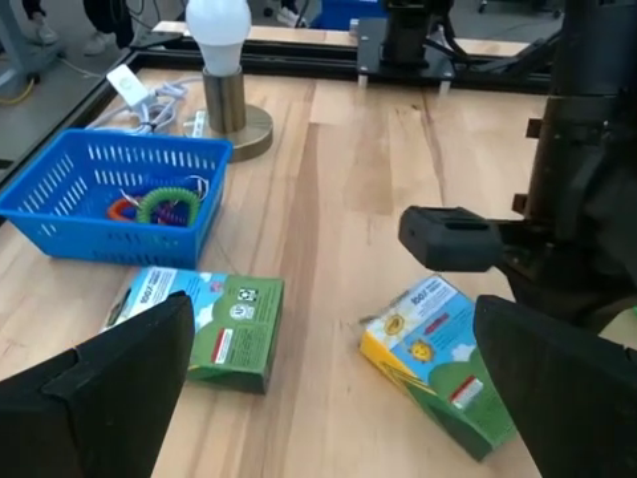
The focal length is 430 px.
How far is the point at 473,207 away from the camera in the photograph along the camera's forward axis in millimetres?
403

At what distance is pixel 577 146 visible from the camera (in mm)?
206

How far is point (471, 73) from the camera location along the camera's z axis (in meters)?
0.567

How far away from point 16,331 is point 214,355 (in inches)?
5.99

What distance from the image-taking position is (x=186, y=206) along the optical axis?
332 mm

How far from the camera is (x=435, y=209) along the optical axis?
241 mm

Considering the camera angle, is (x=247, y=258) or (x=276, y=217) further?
(x=276, y=217)

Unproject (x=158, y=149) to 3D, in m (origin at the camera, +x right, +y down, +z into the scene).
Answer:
(-0.140, -0.078, 0.370)

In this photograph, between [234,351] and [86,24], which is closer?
[234,351]

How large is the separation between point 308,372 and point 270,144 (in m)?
0.264

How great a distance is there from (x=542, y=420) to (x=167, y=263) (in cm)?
28.7

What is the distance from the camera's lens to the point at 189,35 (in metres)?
0.628

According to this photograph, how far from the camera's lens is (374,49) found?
60.0cm

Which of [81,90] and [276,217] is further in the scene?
[81,90]

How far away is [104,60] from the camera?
8.077 ft

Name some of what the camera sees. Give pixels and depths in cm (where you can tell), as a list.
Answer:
- blue bin (117, 199)
- green-white box (210, 319): 27.1 cm

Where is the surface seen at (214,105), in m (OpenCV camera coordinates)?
(-0.105, -0.134, 0.428)

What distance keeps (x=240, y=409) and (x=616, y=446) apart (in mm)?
223
